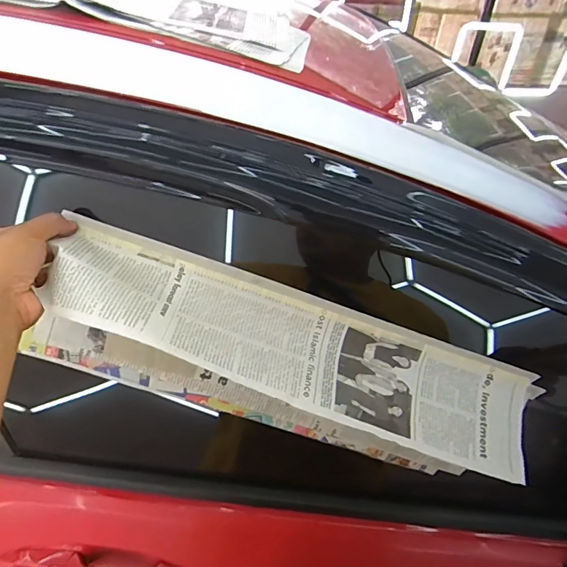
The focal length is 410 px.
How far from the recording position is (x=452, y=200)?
0.414 m

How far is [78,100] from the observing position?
0.412m

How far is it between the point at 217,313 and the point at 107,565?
0.433 metres

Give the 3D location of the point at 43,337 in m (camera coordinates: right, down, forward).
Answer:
(-0.268, 0.061, 0.457)

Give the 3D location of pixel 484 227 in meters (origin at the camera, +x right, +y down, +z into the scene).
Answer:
(0.207, -0.058, 0.422)

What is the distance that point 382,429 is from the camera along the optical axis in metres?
0.421

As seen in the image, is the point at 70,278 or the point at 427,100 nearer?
the point at 70,278

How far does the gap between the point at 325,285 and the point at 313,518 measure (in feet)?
1.247

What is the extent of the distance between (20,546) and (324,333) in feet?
1.744

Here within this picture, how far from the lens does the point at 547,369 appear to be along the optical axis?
62.7 centimetres

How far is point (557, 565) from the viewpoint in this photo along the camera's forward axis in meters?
0.592

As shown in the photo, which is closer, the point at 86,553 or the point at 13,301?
the point at 13,301

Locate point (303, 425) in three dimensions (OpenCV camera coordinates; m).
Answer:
(0.025, 0.174, 0.503)

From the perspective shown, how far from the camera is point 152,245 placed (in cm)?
43.6

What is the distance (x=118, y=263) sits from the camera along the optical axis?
1.374ft

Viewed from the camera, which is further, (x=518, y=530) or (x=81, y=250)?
(x=518, y=530)

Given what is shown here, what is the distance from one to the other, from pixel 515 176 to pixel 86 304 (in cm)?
45.3

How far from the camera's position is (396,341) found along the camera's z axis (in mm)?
463

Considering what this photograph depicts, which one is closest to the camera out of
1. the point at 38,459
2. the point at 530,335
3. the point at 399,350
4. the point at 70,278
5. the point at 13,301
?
the point at 13,301

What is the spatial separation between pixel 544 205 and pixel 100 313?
46.6cm

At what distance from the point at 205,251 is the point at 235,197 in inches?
45.30

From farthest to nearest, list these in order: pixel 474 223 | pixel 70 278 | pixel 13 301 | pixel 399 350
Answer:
pixel 399 350, pixel 474 223, pixel 70 278, pixel 13 301

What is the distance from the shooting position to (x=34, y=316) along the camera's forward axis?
360 mm
